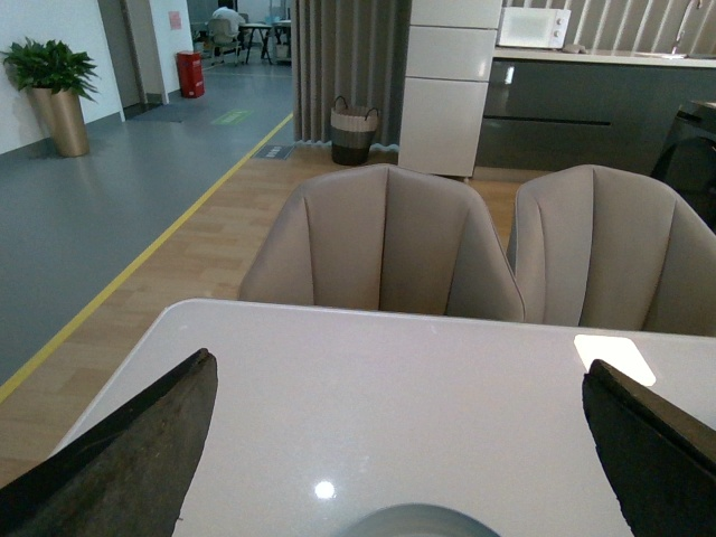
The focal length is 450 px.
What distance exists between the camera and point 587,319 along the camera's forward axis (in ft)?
2.882

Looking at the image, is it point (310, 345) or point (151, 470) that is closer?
point (151, 470)

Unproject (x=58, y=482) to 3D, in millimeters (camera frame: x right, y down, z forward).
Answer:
(-41, 29, 61)

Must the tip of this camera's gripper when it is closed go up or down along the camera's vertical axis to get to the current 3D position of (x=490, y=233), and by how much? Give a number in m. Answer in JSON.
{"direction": "up", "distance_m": 0.091}

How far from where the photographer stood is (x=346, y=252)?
0.790 meters

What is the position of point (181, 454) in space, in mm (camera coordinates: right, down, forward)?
(-33, 34, 83)

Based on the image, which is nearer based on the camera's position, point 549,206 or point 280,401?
point 280,401

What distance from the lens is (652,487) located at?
78mm

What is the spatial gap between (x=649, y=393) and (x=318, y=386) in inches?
20.36

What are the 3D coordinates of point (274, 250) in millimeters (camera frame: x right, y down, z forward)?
(-140, -42, 757)

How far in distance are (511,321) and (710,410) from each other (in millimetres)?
273

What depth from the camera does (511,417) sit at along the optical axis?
1.760 ft

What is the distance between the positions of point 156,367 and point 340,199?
1.279 feet

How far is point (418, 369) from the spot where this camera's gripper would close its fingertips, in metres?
0.524

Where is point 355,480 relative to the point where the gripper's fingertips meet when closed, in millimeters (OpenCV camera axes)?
(-11, 190, 357)

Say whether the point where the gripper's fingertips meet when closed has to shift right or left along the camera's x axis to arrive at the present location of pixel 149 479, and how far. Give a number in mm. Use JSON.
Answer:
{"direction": "left", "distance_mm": 43}

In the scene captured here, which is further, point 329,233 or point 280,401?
point 329,233

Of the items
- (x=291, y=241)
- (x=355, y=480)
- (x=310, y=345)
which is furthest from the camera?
(x=291, y=241)

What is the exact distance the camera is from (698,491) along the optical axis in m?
0.069

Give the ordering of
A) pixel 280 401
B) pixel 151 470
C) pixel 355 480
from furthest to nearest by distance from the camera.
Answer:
pixel 280 401 > pixel 355 480 > pixel 151 470

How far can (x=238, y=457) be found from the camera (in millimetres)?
481

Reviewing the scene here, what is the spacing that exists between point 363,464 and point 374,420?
0.064m

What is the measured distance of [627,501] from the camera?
0.086 metres

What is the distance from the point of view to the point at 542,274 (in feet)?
2.623

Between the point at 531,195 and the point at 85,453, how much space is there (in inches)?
34.02

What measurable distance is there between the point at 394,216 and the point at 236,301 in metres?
0.305

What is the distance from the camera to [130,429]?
71mm
